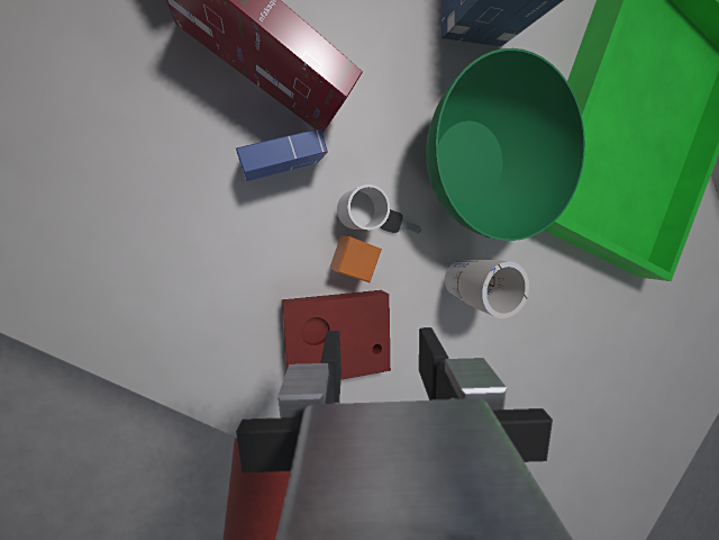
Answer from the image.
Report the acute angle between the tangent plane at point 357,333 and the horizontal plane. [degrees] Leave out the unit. 0
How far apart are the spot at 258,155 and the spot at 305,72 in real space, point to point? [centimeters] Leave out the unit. 6.2
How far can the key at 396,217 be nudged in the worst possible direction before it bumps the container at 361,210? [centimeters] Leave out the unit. 0.8
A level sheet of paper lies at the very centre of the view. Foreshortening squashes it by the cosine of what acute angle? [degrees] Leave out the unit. 19
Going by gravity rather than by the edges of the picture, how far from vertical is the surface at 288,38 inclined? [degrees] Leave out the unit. 89
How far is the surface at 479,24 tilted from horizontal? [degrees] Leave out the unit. 90
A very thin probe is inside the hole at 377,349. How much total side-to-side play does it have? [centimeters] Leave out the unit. 1.0
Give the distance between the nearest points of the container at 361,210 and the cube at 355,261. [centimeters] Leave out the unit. 0.9
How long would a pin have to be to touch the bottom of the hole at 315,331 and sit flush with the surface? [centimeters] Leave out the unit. 0.7
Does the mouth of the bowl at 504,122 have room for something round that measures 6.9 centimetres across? yes
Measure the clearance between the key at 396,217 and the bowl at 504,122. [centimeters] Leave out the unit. 3.1
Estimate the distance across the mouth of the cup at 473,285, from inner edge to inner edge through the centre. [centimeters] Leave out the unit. 4.1
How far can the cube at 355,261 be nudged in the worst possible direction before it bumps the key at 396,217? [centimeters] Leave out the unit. 2.0
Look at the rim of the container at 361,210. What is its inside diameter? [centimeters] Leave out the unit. 3.2
